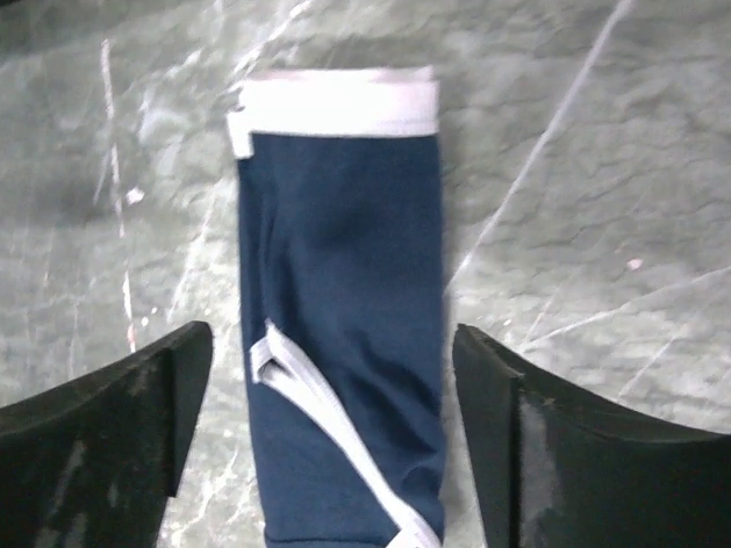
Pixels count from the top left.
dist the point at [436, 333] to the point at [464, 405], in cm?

6.0 cm

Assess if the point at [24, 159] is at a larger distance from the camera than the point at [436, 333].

yes

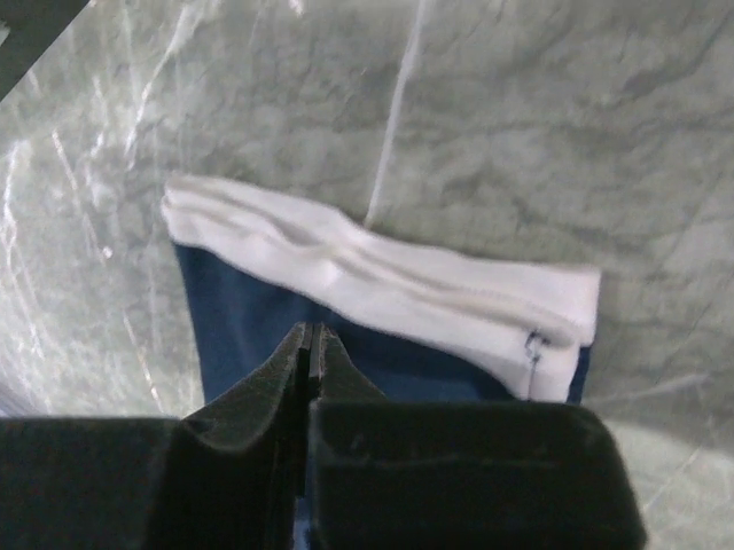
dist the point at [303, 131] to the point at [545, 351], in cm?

8.5 cm

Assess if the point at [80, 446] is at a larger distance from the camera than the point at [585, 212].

no

